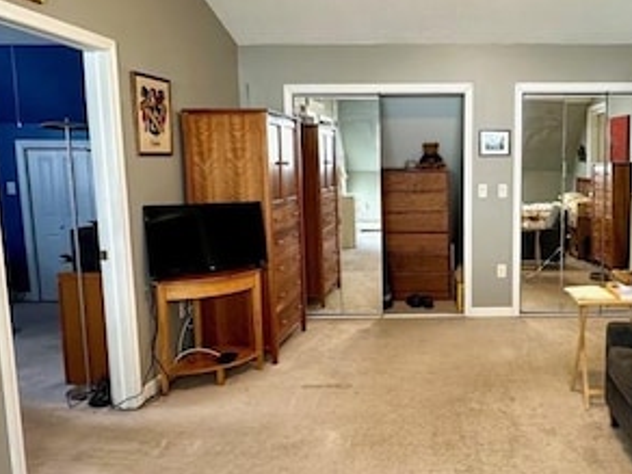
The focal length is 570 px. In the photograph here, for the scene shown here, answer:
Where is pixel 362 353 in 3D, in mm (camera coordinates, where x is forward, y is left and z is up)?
(4343, -398, -888)

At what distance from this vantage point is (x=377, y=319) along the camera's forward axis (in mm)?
5289

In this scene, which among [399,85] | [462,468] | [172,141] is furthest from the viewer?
[399,85]

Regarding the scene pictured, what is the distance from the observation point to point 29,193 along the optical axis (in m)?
6.34

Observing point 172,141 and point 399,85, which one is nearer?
point 172,141

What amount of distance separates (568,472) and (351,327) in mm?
2804

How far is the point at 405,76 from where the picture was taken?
5.00 m

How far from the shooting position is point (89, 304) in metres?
3.90

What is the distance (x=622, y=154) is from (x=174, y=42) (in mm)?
3871

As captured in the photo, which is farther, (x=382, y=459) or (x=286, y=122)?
(x=286, y=122)

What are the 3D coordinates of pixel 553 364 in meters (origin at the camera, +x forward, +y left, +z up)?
(3.71, -1.68, -0.91)

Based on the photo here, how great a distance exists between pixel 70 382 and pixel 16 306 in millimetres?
2647

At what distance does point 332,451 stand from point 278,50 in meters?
3.65

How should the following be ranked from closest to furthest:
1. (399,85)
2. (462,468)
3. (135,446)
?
(462,468) < (135,446) < (399,85)

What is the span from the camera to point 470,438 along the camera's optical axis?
2.85 m

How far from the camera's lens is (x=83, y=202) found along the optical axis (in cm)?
609

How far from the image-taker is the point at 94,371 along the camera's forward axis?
3.99 m

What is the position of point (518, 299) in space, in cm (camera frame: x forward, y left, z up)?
(500, -191, -59)

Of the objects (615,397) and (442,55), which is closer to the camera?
(615,397)

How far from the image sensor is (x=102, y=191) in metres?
3.62

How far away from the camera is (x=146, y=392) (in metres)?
3.81

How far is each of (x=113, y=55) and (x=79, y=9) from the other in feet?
1.02

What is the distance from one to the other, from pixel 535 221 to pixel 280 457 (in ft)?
11.7
